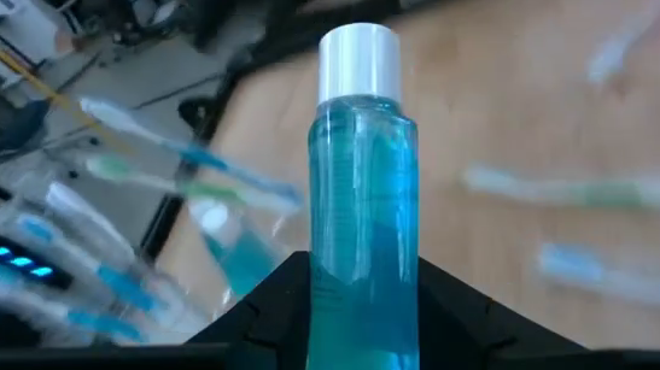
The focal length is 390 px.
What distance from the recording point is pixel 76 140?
344.0 cm

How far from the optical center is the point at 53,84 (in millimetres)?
4476

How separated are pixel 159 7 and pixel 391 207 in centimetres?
497.2

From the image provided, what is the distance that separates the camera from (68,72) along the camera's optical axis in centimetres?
458.4

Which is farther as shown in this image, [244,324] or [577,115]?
[577,115]

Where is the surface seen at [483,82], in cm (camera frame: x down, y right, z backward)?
(-9.6, 14.4, -37.5)

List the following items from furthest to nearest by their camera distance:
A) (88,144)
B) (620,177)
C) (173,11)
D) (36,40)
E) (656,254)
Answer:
(36,40) > (173,11) > (88,144) > (620,177) > (656,254)

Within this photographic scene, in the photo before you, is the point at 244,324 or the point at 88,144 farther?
the point at 88,144

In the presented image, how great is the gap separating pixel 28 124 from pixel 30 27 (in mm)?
2282

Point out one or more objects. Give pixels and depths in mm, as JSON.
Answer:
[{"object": "white cap", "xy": [358, 58], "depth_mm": 94}]

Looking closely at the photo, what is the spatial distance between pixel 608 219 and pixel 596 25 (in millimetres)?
202

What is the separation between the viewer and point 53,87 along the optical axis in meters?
4.385

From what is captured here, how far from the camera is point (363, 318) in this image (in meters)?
0.085

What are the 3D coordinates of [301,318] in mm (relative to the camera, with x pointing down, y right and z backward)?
(28, -6, -79)

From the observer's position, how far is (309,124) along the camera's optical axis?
0.469 meters

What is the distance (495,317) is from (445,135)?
30.6 centimetres

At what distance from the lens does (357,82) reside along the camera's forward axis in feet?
0.305

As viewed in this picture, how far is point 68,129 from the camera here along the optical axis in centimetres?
360.7
